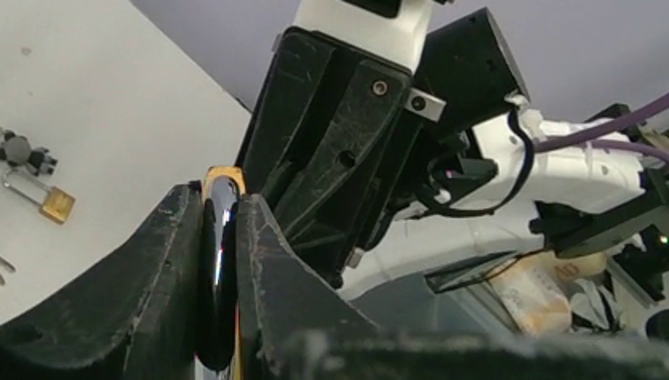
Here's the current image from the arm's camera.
> Depth check: which is nearer the camera, pixel <413, 286> or pixel <82, 266>?
pixel <82, 266>
> Depth check: which is nearer the camera, pixel <74, 69> or pixel <572, 206>?
pixel <572, 206>
> Depth check: which is nearer the camera, pixel <492, 241> or pixel <306, 61>?
pixel <306, 61>
> Determine whether pixel <188, 24> is located at a distance greater than 48 in from the camera. Return a boolean.
False
> So how far is pixel <413, 286> from pixel <572, 206>? (in inches) Digits only.
18.1
> Please give distance of pixel <492, 241> from pixel <306, 61>. (in inches) Digits only.
15.1
> How much is the distance from pixel <74, 69> to pixel <82, 266>? (in inches) Digits only.
9.1
